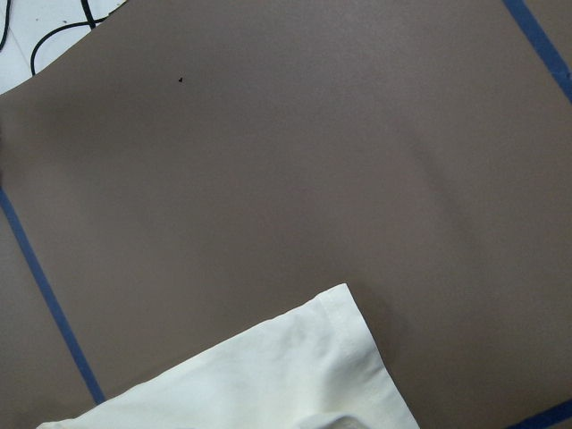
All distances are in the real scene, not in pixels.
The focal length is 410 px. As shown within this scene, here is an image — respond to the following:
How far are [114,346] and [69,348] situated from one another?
4.2cm

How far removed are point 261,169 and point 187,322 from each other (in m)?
0.128

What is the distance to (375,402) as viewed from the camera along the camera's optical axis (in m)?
0.274

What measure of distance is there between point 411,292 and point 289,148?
0.425ft

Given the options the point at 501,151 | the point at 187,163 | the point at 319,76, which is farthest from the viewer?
the point at 187,163

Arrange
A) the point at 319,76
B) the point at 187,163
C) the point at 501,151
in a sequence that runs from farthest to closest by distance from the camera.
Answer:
the point at 187,163 → the point at 319,76 → the point at 501,151

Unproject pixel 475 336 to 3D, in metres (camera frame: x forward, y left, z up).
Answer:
(0.265, -0.121, -0.079)

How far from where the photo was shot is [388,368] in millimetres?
278

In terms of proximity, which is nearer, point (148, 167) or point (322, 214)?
point (322, 214)

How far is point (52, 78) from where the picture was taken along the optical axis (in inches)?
13.36

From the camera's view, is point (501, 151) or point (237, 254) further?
point (237, 254)

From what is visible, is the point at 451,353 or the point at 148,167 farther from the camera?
the point at 148,167

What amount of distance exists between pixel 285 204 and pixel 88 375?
0.211m

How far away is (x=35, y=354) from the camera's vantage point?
0.339 m

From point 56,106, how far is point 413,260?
11.97 inches

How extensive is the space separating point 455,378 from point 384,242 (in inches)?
3.86

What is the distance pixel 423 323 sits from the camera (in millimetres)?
273

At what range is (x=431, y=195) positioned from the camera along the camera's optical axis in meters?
0.273

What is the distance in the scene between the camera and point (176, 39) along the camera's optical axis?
315 millimetres

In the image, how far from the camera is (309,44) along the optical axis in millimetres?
292

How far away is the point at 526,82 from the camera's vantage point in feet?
0.854

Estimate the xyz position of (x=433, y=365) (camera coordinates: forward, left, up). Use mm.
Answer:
(271, -96, -100)

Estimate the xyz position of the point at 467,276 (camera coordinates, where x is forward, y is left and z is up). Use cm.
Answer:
(26.7, -11.7, -4.1)
